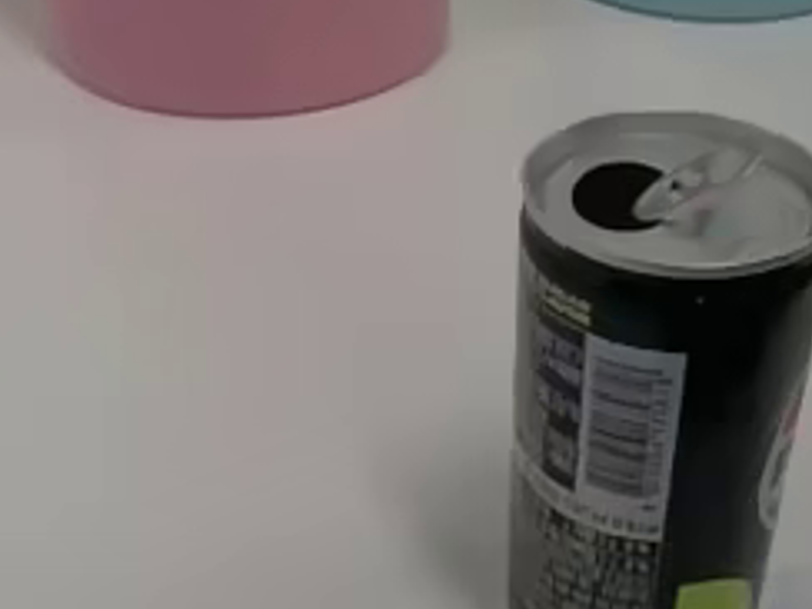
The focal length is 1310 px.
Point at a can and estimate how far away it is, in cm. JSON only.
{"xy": [663, 311], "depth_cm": 20.2}
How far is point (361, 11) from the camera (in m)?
0.45
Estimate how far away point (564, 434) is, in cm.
22.5
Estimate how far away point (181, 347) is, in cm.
35.3
